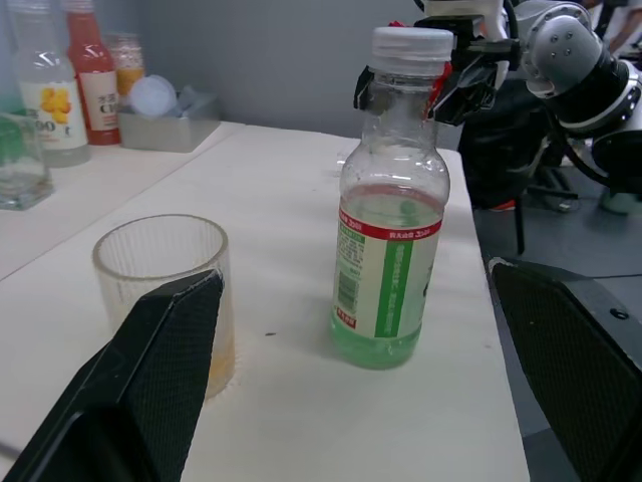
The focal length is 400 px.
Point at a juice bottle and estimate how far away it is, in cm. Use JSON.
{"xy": [395, 181], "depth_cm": 21.0}
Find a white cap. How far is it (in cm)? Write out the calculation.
Pixel: (404, 50)
Opposite edges: (372, 49), (450, 53)
Size in pixels = √((450 − 372)² + (53 − 49)²) = 78 px
Real size ≈ 3.7 cm
Depth = focal length × real size / size in pixels = 400 × 3.7 / 78 = 19.0 cm
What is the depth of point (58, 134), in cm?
49.1
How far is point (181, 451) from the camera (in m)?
0.071
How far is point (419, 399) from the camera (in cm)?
24.3
